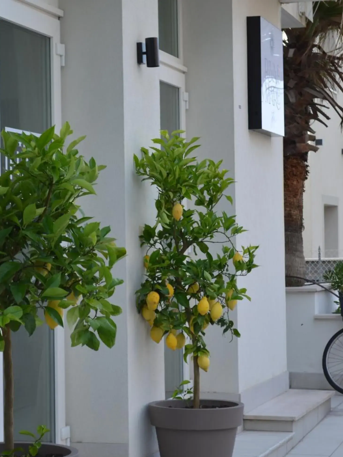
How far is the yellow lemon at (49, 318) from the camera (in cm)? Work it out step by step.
Edges: (59, 301), (48, 325)
True size ~ 9.1 cm
Size in the image = sqrt((59 - 48)**2 + (325 - 301)**2) = 26 px
Focal length ~ 840 px
Distance from the camera = focal length * true size / size in the image = 840 * 9.1 / 26 = 294.0 cm
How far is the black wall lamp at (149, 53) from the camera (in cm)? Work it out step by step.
Edges: (148, 37), (148, 67)
True size ~ 17.6 cm
Size in the image = 67 - 37 = 30 px
Distance from the camera = focal length * true size / size in the image = 840 * 17.6 / 30 = 492.8 cm
